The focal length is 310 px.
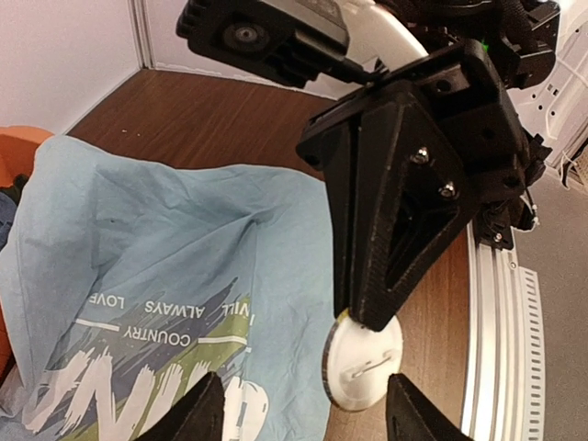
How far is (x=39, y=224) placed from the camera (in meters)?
0.219

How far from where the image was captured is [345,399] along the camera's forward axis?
0.095 meters

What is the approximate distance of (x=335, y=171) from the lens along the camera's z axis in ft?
0.391

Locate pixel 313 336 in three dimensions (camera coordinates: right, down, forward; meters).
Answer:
(0.012, 0.106, 0.296)

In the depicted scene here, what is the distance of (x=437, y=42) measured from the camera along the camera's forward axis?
13.0 cm

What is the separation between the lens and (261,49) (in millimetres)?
92

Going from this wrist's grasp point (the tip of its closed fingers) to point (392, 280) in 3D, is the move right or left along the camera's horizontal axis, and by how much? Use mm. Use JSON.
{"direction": "right", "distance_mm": 32}

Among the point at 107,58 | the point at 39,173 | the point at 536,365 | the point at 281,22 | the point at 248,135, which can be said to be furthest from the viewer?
the point at 107,58

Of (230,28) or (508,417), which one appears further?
(508,417)

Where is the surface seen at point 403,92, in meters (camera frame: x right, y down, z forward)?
(0.037, -0.050, 0.100)

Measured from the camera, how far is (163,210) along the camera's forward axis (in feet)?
1.130

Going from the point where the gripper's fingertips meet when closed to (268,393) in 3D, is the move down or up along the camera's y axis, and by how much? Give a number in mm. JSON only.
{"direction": "down", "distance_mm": 101}

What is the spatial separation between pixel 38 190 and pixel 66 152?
0.193 feet

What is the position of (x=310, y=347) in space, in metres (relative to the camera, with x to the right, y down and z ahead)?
(0.008, 0.115, 0.289)

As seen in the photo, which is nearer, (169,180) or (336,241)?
(336,241)

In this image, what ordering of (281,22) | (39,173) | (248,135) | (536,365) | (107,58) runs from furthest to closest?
(107,58), (248,135), (536,365), (39,173), (281,22)

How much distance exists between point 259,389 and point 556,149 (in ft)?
2.404

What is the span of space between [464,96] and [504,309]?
345 millimetres

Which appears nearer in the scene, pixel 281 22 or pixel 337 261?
pixel 281 22

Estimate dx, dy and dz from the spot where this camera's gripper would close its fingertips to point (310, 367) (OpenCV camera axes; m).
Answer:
(0.007, 0.078, 0.183)

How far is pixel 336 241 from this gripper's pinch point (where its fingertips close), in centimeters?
5.4

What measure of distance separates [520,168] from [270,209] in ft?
0.995

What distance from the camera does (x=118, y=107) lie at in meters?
0.495

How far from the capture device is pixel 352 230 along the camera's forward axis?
0.354 ft

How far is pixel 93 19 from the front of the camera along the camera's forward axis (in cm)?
42.1

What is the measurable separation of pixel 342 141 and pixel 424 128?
0.033 m

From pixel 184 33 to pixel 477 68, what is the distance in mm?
104
